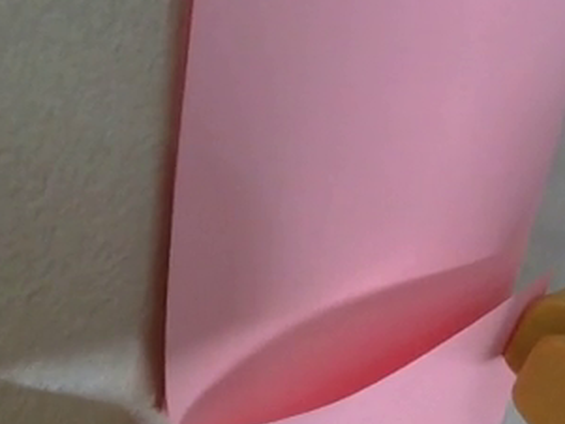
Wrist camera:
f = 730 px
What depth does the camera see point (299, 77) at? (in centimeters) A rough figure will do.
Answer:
Its depth is about 9 cm.
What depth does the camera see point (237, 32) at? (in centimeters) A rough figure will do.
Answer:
Its depth is about 8 cm.
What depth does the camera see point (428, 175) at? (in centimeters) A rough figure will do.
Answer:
Its depth is about 12 cm.
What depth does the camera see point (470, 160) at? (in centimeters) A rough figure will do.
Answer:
Its depth is about 13 cm.
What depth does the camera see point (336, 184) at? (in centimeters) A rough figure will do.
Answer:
Its depth is about 11 cm.
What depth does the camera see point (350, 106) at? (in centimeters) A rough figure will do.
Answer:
Its depth is about 10 cm.
